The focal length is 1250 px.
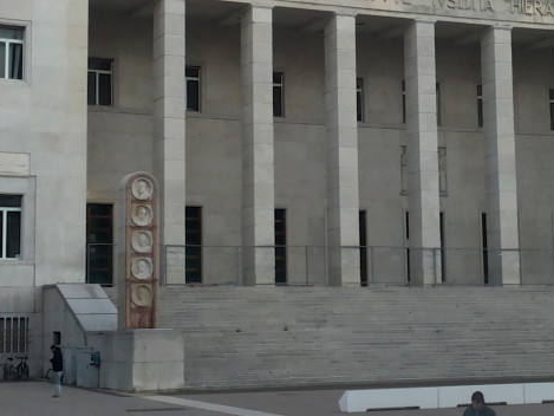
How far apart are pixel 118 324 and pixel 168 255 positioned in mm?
6693

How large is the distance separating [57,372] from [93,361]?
2858mm

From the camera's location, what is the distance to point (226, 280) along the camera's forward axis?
42.9m

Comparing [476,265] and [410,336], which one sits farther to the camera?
[476,265]

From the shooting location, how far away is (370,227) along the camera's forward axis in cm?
4543

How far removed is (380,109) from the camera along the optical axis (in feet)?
151

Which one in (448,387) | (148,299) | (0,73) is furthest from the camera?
(0,73)

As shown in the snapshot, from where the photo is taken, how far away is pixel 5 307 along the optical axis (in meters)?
36.3

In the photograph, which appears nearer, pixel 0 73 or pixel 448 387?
pixel 448 387

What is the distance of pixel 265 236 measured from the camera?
39.5 m

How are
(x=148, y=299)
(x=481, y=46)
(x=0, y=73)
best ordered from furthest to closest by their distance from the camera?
1. (x=481, y=46)
2. (x=0, y=73)
3. (x=148, y=299)

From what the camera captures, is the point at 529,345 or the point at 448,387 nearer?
the point at 448,387

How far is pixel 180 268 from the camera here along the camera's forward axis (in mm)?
37911

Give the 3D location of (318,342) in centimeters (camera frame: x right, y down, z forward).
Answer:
(110, 354, 3341)

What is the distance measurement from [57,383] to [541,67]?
87.4 ft

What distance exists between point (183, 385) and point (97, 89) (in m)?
15.4

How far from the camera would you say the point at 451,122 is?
46867 mm

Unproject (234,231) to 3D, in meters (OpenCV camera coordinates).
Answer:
(-1.45, 0.78, 43.64)

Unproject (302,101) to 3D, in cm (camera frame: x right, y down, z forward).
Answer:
(93, -384, 4505)

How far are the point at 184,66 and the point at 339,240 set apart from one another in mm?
7464

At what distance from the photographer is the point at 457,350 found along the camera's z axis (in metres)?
33.9

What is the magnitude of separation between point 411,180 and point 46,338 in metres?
13.4

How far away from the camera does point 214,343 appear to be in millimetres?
32640
